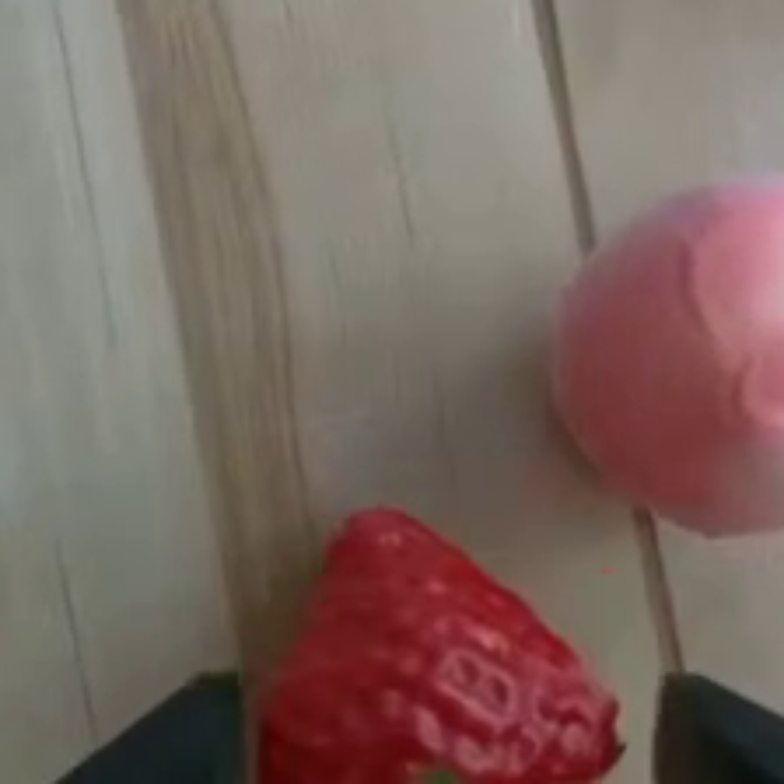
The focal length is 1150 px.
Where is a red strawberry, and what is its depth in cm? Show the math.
Position in the image: (428, 684)
Edge pixels: (292, 648), (597, 781)
Span in the image = sqrt((597 - 292)**2 + (781 - 648)**2) = 333 px
Real span ~ 3.0 cm
Distance from the camera = focal length * real span / span in the image = 1150 * 3.0 / 333 = 10.4 cm
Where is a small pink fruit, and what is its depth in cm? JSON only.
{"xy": [740, 355], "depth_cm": 9.2}
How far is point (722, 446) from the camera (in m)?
0.10
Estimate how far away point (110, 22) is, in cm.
11.6
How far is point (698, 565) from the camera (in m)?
0.12
